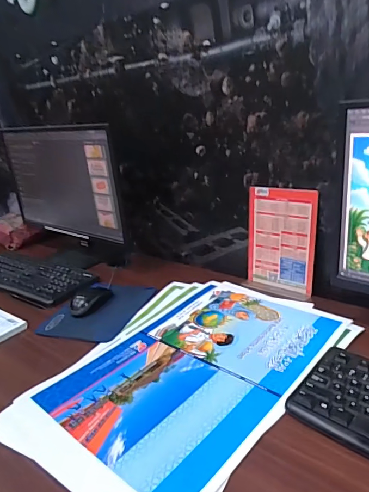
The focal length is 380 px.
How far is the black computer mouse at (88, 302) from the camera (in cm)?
81.4
